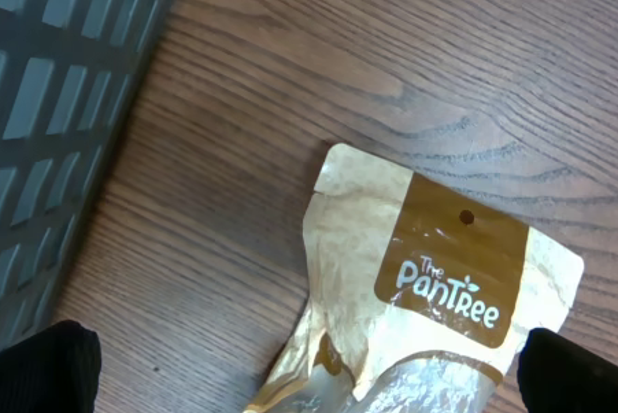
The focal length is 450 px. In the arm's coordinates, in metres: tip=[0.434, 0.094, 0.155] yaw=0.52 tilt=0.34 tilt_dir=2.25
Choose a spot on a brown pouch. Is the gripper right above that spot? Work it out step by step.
Brown pouch: pixel (437, 277)
Spot straight below the gripper: (316, 229)
Gap right in the picture: about 0.058 m
Gap up in the picture: about -0.020 m
Picture right, in the arm's axes = (cos(yaw), sin(yaw)) = (cos(0.52), sin(0.52)) = (0.868, 0.497)
Picture up, in the arm's axes = (-sin(yaw), cos(yaw)) = (-0.497, 0.868)
Move = gap right * picture right + gap up * picture up = 0.058 * (0.868, 0.497) + (-0.020) * (-0.497, 0.868) = (0.060, 0.011) m
Target = tip + move = (0.434, 0.094) + (0.060, 0.011) = (0.494, 0.105) m
Length of the move = sqrt(0.060^2 + 0.011^2) = 0.061 m
Lined up (within 0.02 m)? 0.061 >= 0.02, so no
